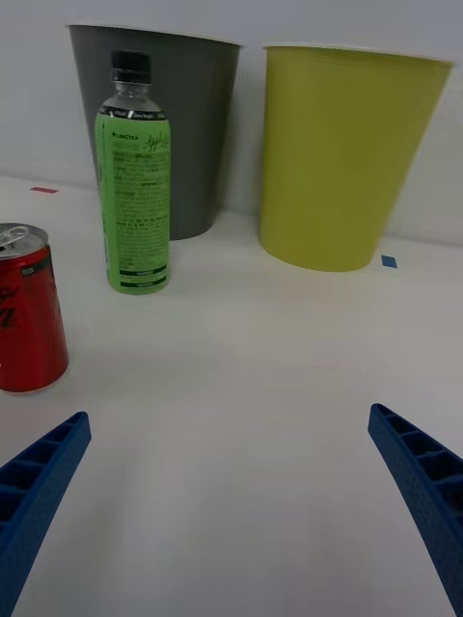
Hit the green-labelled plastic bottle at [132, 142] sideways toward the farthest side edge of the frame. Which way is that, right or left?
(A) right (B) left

A

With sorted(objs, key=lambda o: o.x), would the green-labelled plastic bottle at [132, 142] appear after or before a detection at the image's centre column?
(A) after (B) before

B

